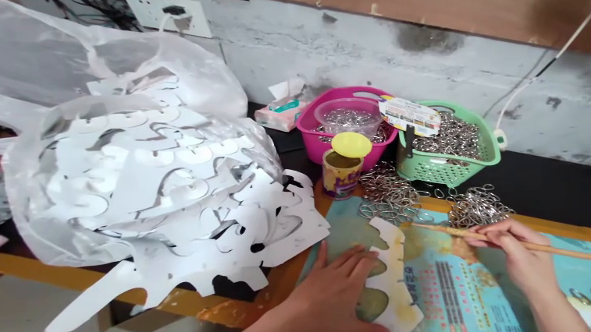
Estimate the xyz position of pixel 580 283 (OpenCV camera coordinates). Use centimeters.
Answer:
(45.2, 25.7, 28.8)

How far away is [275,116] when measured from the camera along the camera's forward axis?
62.4 cm

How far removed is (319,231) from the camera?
40.0 cm

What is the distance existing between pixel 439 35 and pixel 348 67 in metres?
0.206

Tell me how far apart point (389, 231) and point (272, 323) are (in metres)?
0.224

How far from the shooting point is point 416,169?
43.5 centimetres

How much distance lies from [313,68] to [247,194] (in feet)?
1.398

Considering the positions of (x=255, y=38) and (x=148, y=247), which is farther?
(x=255, y=38)

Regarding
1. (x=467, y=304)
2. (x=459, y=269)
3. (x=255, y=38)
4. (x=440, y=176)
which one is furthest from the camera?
(x=255, y=38)

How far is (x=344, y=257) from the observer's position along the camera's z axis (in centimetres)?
34.1

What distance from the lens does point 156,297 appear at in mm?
362

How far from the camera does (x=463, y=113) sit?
0.506 meters

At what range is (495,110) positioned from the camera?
470 millimetres

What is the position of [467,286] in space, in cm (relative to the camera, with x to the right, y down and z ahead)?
(24.8, 23.9, 30.8)

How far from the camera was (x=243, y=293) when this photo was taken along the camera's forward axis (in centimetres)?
34.8

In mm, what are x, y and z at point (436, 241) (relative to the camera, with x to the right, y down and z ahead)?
(236, 172, 370)

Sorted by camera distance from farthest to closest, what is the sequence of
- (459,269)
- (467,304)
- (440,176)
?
(440,176) → (459,269) → (467,304)

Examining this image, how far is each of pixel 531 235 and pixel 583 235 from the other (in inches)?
11.15

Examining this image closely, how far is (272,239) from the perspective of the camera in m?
0.394

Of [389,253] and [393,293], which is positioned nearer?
[393,293]

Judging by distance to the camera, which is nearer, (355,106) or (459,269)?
(459,269)

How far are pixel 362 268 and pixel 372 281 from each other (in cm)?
5.6

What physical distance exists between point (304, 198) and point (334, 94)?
1.084 feet
